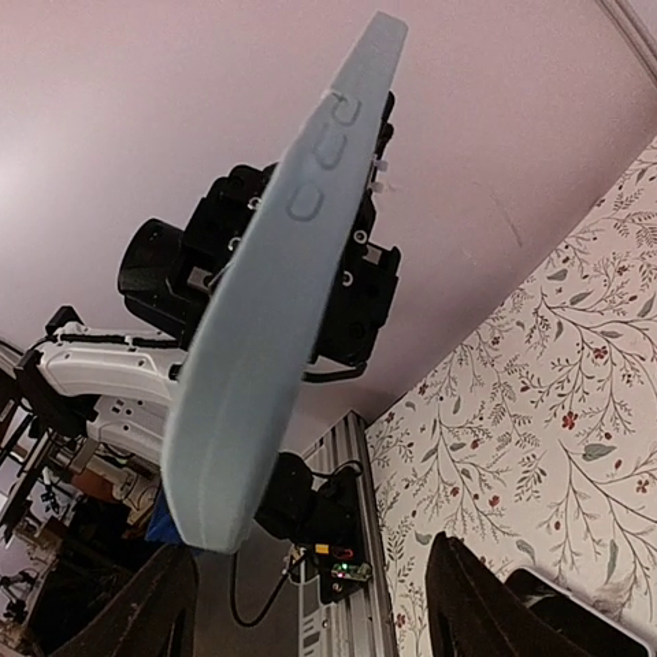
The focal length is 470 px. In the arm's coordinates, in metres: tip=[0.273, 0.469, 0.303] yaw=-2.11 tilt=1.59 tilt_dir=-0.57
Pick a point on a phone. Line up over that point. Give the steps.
Phone: pixel (594, 633)
Spot straight below the gripper: below the picture
Offset right in the picture ≈ -0.020 m
Offset up in the picture ≈ 0.061 m
Picture right, in the arm's axes = (cos(yaw), sin(yaw)) = (cos(-2.11), sin(-2.11)) = (-0.513, -0.858)
Picture up, in the arm's axes = (-sin(yaw), cos(yaw)) = (0.858, -0.513)
Move = offset right * picture right + offset up * picture up = -0.020 * (-0.513, -0.858) + 0.061 * (0.858, -0.513) = (0.063, -0.014) m
New position = tip + move = (0.273, 0.469) + (0.063, -0.014) = (0.336, 0.455) m
Length of the move = sqrt(0.063^2 + (-0.014)^2) = 0.065 m
Lined up to begin with (within 0.02 m)? 0.065 >= 0.02, so no
